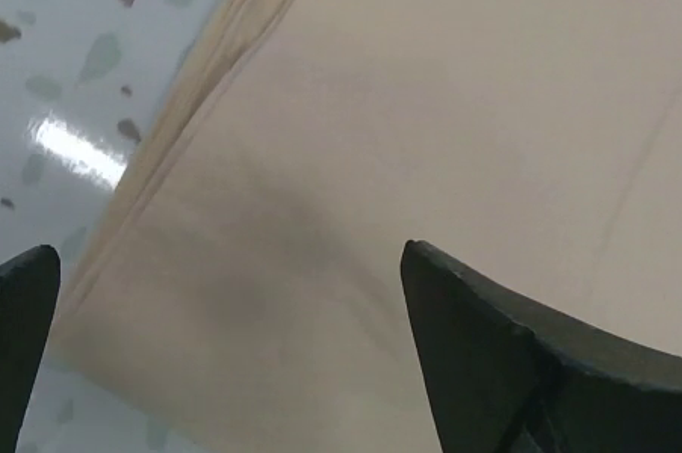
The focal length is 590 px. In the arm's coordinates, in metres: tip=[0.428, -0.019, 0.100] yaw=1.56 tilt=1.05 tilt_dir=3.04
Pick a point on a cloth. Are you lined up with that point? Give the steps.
Cloth: at (481, 62)
Where the gripper would land if lowered straight down: (206, 264)
Gap right in the image: about 0.116 m
Gap up in the image: about 0.086 m
Image right, in the arm's axes = (cos(yaw), sin(yaw)) = (cos(1.56), sin(1.56)) = (0.011, 1.000)
Image up, in the arm's axes = (-sin(yaw), cos(yaw)) = (-1.000, 0.011)
Move = gap right * image right + gap up * image up = 0.116 * (0.011, 1.000) + 0.086 * (-1.000, 0.011) = (-0.085, 0.117) m
New position = tip + move = (0.428, -0.019) + (-0.085, 0.117) = (0.343, 0.098) m
Distance to move = sqrt((-0.085)^2 + 0.117^2) = 0.145 m
Lined up (within 0.02 m)? 0.145 >= 0.02, so no
